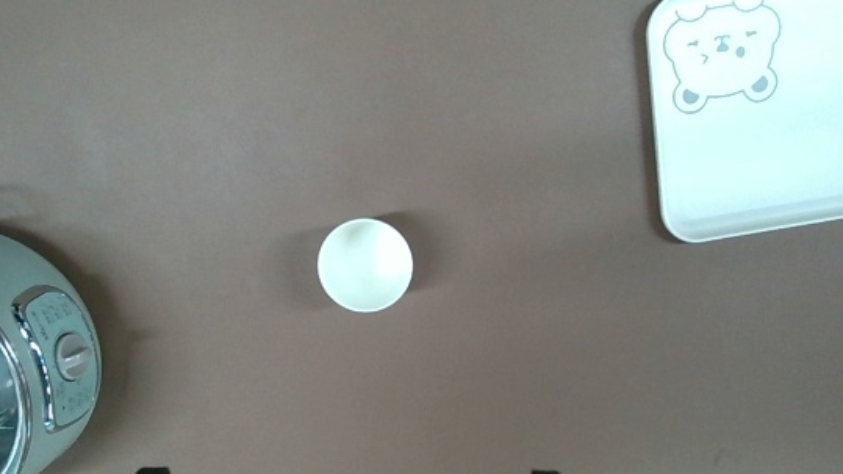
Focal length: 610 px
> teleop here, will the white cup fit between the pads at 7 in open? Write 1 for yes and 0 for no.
1
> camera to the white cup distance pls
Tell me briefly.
Around 19.4 in.
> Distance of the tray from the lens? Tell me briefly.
The tray sits about 21.1 in away.
